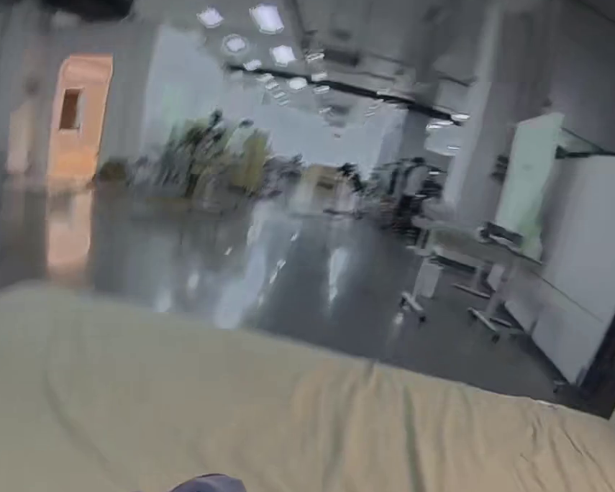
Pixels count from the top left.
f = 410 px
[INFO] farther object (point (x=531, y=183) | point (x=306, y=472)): point (x=531, y=183)
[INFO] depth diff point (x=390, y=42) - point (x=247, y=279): 3.72 m
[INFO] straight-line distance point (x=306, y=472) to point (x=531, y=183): 4.22 m
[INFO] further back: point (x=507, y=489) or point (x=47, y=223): point (x=47, y=223)
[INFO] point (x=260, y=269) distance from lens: 3.53 m
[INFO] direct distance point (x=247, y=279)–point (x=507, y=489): 2.68 m
